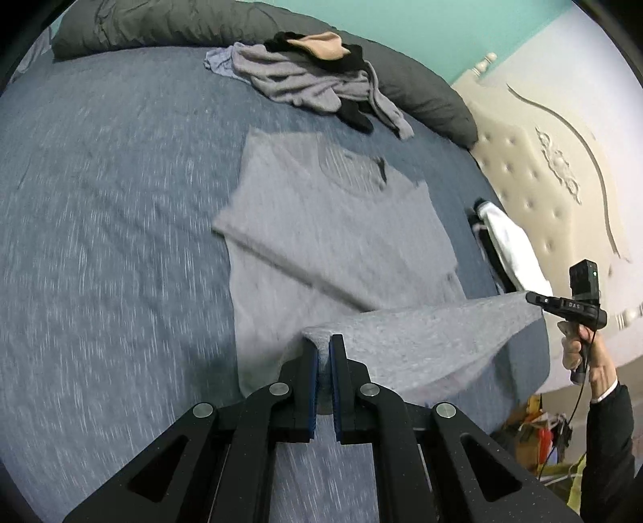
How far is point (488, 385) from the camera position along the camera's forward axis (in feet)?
1.37

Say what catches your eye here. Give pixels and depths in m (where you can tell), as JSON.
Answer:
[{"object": "dark duvet", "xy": [418, 93], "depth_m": 0.712}, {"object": "floor", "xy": [627, 377]}, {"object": "grey T-shirt", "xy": [334, 225], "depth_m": 0.378}, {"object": "tufted headboard", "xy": [555, 169]}]

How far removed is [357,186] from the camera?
0.45 meters

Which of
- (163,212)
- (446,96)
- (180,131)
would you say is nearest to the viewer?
(163,212)

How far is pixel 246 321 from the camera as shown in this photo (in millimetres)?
261

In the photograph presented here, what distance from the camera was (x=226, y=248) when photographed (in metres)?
0.28

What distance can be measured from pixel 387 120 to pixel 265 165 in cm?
53.8

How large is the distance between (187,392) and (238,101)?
0.51m

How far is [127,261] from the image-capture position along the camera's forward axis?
0.21 m

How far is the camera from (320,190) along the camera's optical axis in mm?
392

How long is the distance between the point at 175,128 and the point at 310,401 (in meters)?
0.43

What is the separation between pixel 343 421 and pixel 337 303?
0.26 metres

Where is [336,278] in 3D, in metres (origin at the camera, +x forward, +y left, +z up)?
(0.318, -0.019, -0.006)

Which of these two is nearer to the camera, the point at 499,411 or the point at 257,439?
the point at 257,439

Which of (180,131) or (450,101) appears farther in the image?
(450,101)

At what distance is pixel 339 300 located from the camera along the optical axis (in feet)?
1.09

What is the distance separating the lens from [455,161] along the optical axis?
2.789 feet

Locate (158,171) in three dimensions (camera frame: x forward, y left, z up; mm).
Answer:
(266, 224, 140)
